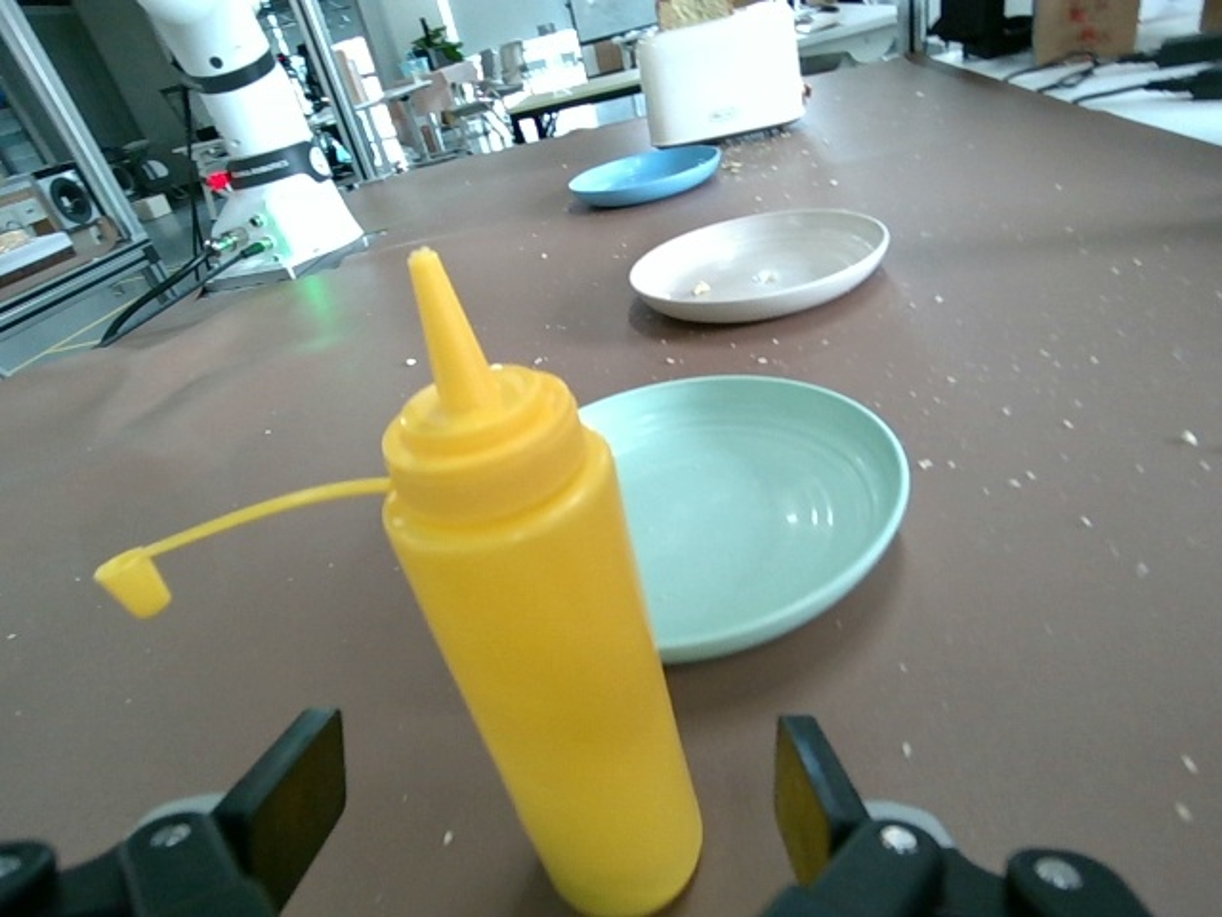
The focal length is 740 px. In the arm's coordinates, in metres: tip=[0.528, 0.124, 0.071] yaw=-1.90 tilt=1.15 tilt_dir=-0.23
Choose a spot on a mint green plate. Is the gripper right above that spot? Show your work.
Mint green plate: pixel (766, 486)
Spot straight below the gripper: (567, 731)
Offset right in the picture ≈ 0.070 m
Offset up in the picture ≈ 0.182 m
Picture right, in the arm's axes = (cos(yaw), sin(yaw)) = (cos(-1.90), sin(-1.90)) = (-0.323, -0.946)
Picture up, in the arm's axes = (-sin(yaw), cos(yaw)) = (0.946, -0.323)
Move = offset right × picture right + offset up × picture up = 0.070 × (-0.323, -0.946) + 0.182 × (0.946, -0.323) = (0.150, -0.125) m
Goal = tip + move = (0.528, 0.124) + (0.150, -0.125) = (0.678, -0.001) m
Length of the move = √(0.150² + (-0.125)²) = 0.195 m
Lined up (within 0.02 m)? 0.195 ≥ 0.02, so no
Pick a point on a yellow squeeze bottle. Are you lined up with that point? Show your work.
Yellow squeeze bottle: pixel (503, 516)
Spot straight below the gripper: (567, 731)
Offset right in the picture ≈ 0.005 m, ignoring height (the point only appears left of the landing spot because of the viewpoint)
Offset up in the picture ≈ -0.003 m
Picture right, in the arm's axes = (cos(yaw), sin(yaw)) = (cos(-1.90), sin(-1.90)) = (-0.323, -0.946)
Picture up, in the arm's axes = (-sin(yaw), cos(yaw)) = (0.946, -0.323)
Move = offset right × picture right + offset up × picture up = 0.005 × (-0.323, -0.946) + (-0.003) × (0.946, -0.323) = (-0.004, -0.004) m
Goal = tip + move = (0.528, 0.124) + (-0.004, -0.004) = (0.524, 0.120) m
Length of the move = √((-0.004)² + (-0.004)²) = 0.006 m
Lined up (within 0.02 m)? 0.006 < 0.02, so yes
